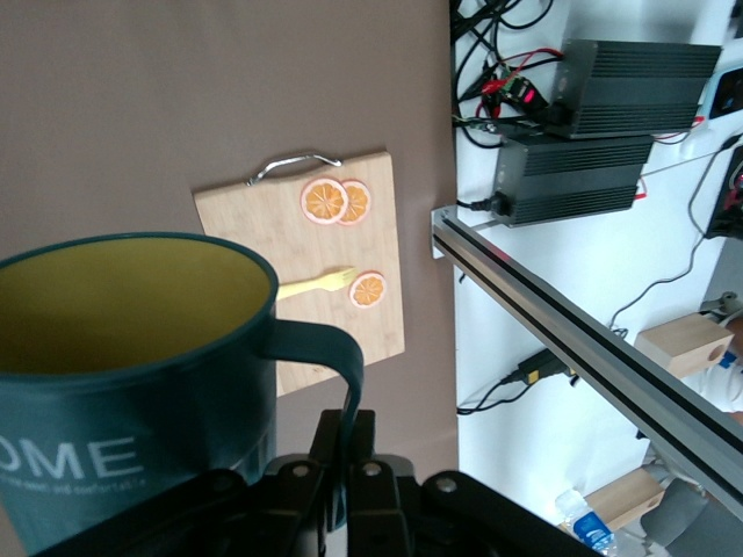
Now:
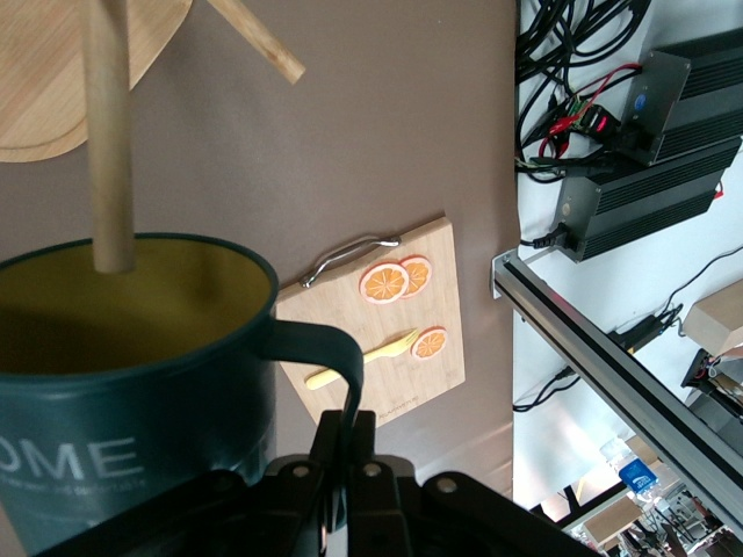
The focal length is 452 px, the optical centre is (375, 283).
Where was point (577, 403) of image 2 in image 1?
[526, 427]
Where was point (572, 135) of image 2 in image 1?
[504, 104]
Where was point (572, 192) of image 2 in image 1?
[506, 158]
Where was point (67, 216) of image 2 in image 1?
[39, 48]
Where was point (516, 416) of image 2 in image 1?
[460, 421]
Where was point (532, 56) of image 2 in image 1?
[464, 12]
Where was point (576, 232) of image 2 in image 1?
[509, 197]
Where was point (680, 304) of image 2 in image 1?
[625, 329]
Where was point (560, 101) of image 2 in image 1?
[491, 65]
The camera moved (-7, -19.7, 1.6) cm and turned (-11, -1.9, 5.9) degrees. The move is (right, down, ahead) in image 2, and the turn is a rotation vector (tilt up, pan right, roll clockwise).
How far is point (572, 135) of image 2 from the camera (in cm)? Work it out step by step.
Same point in image 1: (504, 104)
Lens distortion: small
With the camera's turn undone = (504, 104) rotated by (11, 1.9, -5.9) degrees = (509, -24)
Shift in y = -24 - 135 = -159 px
Pixels from centre = -24 - 283 = -307 px
Depth = (focal length * move down - pixels from centre * move ahead) / shift = (452 * (-19.7) - (-307) * 1.6) / (-159) = (-8904.4 - (-491.2)) / (-159) = -8413.2 / (-159) = 52.9 cm
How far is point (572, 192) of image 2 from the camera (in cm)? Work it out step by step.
Same point in image 1: (506, 158)
Lens distortion: small
With the camera's turn undone = (506, 158) rotated by (11, 1.9, -5.9) degrees = (514, 41)
Shift in y = 41 - 192 = -151 px
Pixels from centre = 41 - 283 = -242 px
Depth = (focal length * move down - pixels from centre * move ahead) / shift = (452 * (-19.7) - (-242) * 1.6) / (-151) = (-8904.4 - (-387.2)) / (-151) = -8517.2 / (-151) = 56.4 cm
